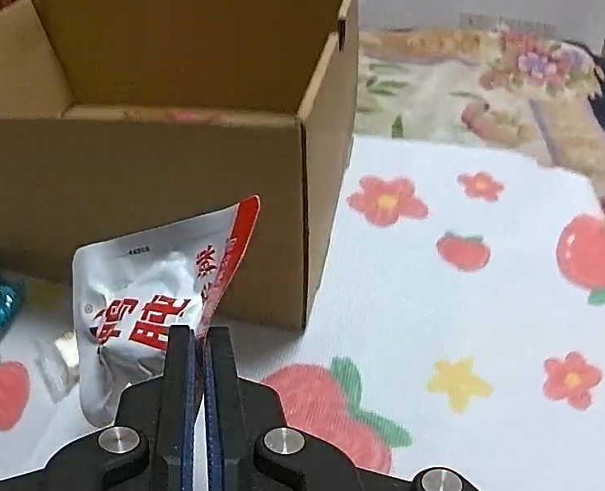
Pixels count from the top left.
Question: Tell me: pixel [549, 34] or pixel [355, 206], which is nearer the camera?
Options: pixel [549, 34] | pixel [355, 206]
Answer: pixel [355, 206]

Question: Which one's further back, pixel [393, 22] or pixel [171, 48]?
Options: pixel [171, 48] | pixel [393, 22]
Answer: pixel [393, 22]

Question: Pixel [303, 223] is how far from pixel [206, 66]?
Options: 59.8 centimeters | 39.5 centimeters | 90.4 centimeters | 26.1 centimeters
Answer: 26.1 centimeters

